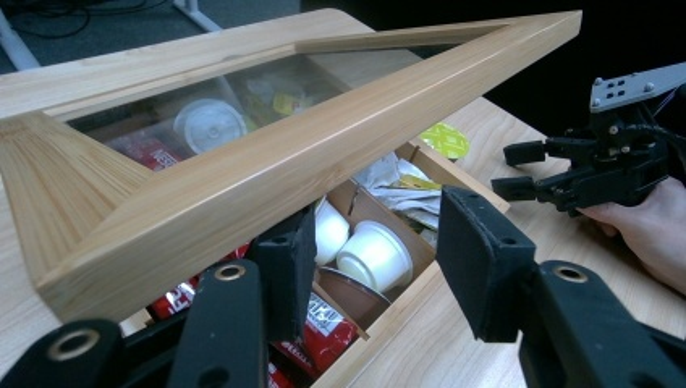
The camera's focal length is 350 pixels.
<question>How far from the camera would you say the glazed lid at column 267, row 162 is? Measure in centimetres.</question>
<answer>8.1</answer>
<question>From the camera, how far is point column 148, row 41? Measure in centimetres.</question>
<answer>157.7</answer>
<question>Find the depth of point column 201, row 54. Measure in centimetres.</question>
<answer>43.0</answer>
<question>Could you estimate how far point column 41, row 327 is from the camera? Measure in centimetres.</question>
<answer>20.9</answer>
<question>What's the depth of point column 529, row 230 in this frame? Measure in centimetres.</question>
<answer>34.4</answer>
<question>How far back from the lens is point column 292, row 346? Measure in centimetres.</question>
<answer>17.4</answer>
